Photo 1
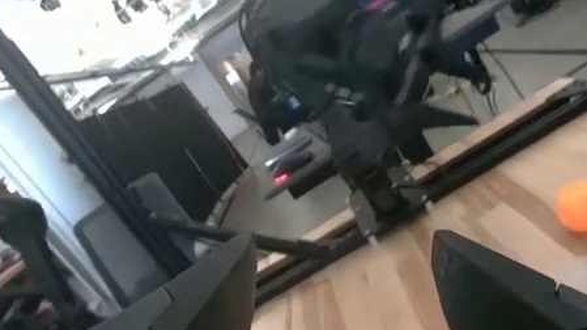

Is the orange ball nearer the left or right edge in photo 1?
right

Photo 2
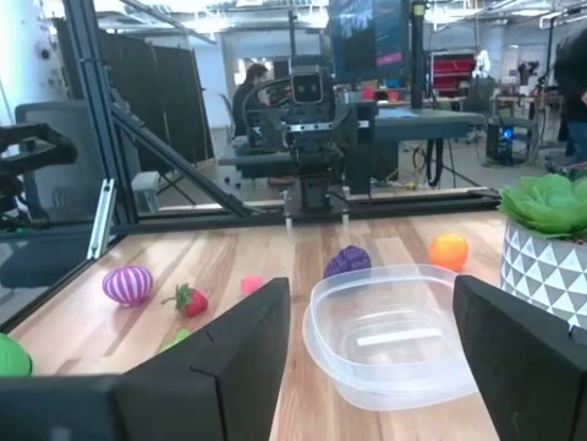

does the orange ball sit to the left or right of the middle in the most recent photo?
right

